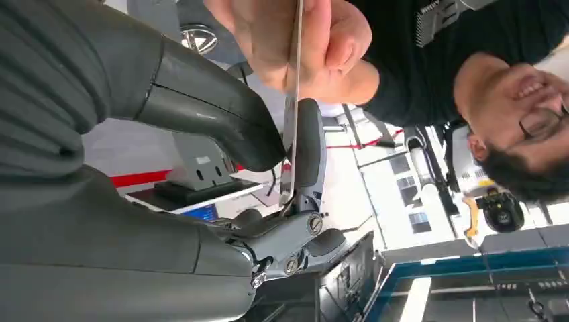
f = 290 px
Query: What's the spatial distance between the surface at (237, 64) and the surface at (234, 51) in metres? Answer in JSON.
Result: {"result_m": 0.23}
Query: Quick one: depth of the surface at (196, 202) in metres? Answer in JSON.
Result: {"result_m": 1.11}
Query: What's the camera depth reading for the surface at (188, 197) in metres? Answer in JSON.
Result: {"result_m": 1.14}
Query: Checking: how far is the surface at (203, 17) from my camera right now in metres? Answer in JSON.
Result: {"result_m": 1.66}
Query: depth of the surface at (234, 51)
(Unit: metres) Answer in JSON.
Result: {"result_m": 2.16}
Query: From the camera, how far is the surface at (237, 64) in metres? Answer in JSON.
Result: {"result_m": 2.38}
Query: How far off is the surface at (196, 202) from the surface at (203, 17) in metres? Answer in JSON.
Result: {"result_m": 1.13}
